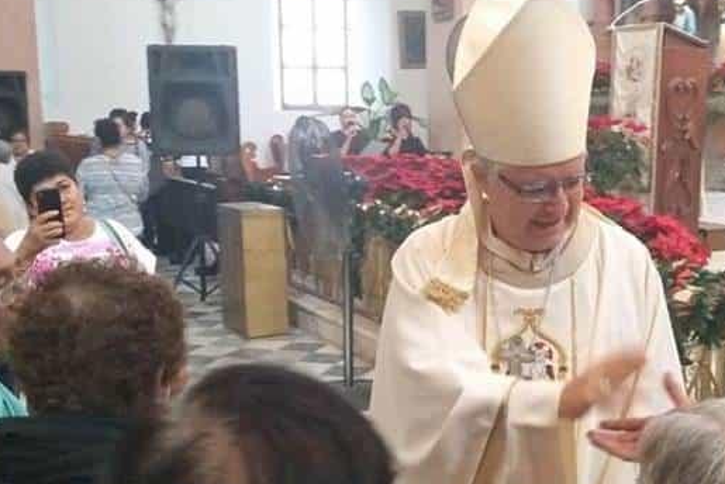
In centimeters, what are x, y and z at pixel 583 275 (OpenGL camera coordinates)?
(42, -6, -186)

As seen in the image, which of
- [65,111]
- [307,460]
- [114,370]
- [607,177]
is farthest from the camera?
[65,111]

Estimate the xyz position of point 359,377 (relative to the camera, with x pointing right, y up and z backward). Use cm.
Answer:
(-1, -75, -552)

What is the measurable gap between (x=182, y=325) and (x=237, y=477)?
61cm

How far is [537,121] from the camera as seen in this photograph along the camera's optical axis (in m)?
1.80

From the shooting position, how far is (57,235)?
10.5ft

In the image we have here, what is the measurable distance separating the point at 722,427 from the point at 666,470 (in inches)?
3.1

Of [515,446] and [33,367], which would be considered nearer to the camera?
[33,367]

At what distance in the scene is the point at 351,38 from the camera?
1643 cm

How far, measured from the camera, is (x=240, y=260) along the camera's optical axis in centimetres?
679

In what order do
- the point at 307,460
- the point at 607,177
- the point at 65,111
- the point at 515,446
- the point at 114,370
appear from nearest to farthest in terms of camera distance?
1. the point at 307,460
2. the point at 114,370
3. the point at 515,446
4. the point at 607,177
5. the point at 65,111

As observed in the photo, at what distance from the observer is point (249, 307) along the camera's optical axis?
268 inches

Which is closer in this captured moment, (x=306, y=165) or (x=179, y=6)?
(x=306, y=165)

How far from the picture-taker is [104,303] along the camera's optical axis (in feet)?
4.11

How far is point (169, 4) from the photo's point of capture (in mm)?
15142

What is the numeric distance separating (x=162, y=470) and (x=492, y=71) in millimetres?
1291

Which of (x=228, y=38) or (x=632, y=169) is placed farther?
(x=228, y=38)

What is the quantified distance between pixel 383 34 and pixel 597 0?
448cm

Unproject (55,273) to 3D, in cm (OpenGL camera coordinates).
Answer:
(-38, -4, -132)

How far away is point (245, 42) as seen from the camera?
15588mm

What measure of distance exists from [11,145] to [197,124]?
165cm

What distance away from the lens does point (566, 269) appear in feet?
6.12

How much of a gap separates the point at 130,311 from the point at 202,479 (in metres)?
0.57
